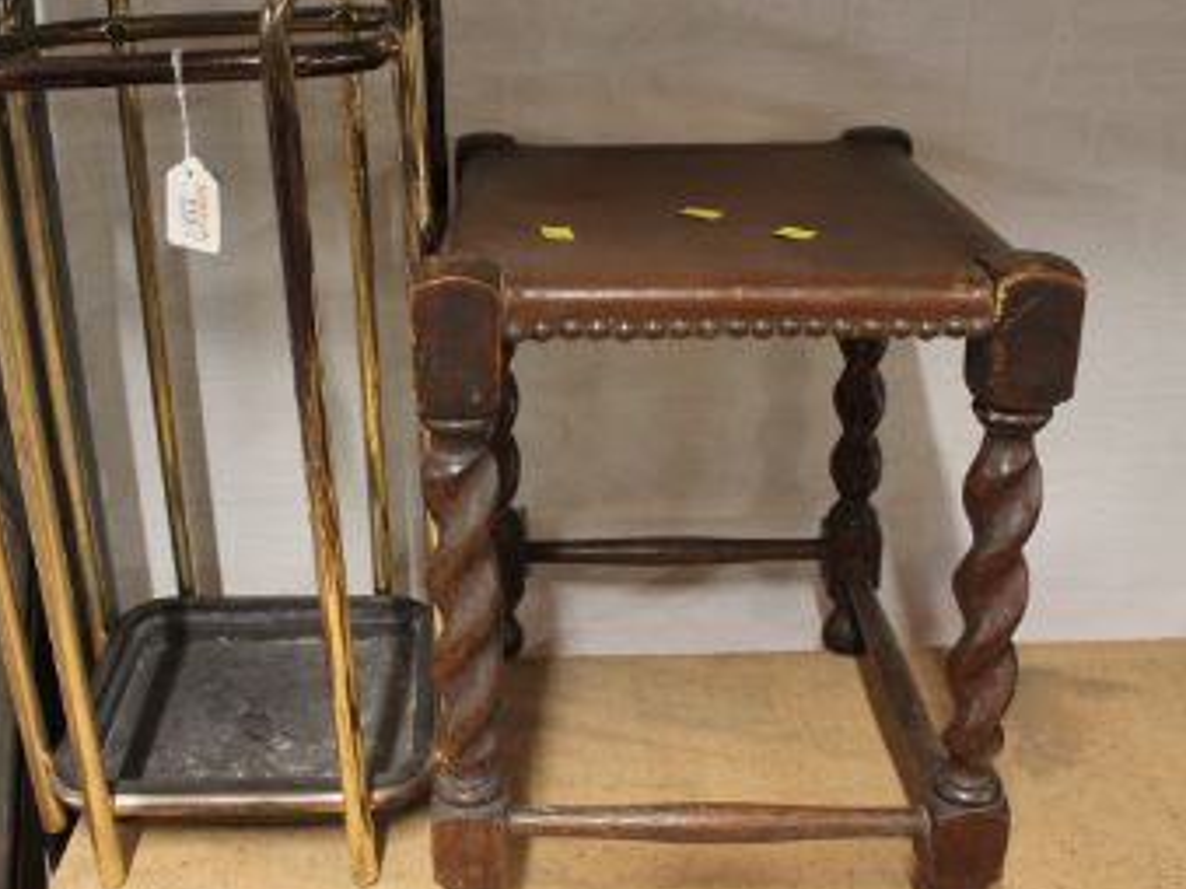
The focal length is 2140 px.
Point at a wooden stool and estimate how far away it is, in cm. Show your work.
Location: (757, 288)
Opposite edges: (708, 148), (764, 834)
Size in pixels = sqrt((764 - 708)^2 + (834 - 148)^2) = 688 px
Physical size ≈ 39.1 cm
Distance from the camera = focal length * physical size / size in pixels = 2140 * 39.1 / 688 = 121.6 cm
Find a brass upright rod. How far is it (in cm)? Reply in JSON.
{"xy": [309, 348], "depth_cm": 123.8}
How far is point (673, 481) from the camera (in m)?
1.599
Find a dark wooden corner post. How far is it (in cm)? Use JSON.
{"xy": [991, 582], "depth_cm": 120.2}
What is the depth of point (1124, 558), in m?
1.637
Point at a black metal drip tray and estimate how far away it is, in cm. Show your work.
Location: (257, 705)
Opposite edges: (61, 747), (428, 687)
Size in pixels = sqrt((428 - 61)^2 + (747 - 687)^2) = 372 px
Physical size ≈ 26.0 cm
Distance from the camera = focal length * physical size / size in pixels = 2140 * 26.0 / 372 = 149.6 cm
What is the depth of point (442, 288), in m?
1.144
